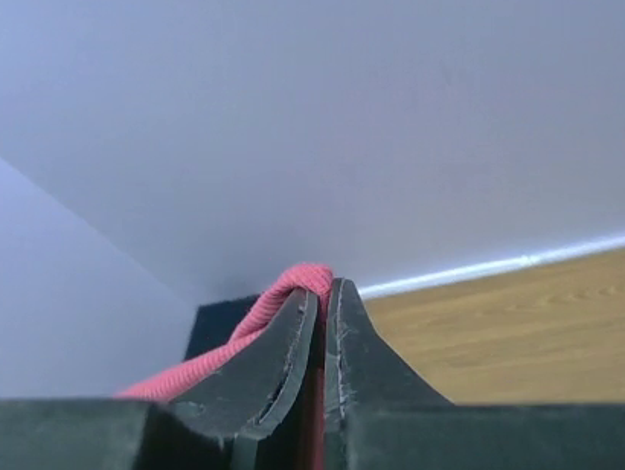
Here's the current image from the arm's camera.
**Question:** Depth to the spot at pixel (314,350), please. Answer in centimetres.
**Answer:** Relative to the camera, the spot at pixel (314,350) sits at a depth of 10.3cm.

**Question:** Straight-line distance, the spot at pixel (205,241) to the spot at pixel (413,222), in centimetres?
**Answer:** The direct distance between the spot at pixel (205,241) and the spot at pixel (413,222) works out to 34.5cm.

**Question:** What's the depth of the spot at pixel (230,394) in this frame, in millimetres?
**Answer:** Relative to the camera, the spot at pixel (230,394) sits at a depth of 81mm.

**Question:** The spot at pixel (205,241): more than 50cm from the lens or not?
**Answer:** Yes.

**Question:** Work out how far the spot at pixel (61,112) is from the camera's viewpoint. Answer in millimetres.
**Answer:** The distance between the lens and the spot at pixel (61,112) is 810mm.

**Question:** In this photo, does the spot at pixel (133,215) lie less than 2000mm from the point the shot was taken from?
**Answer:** Yes.

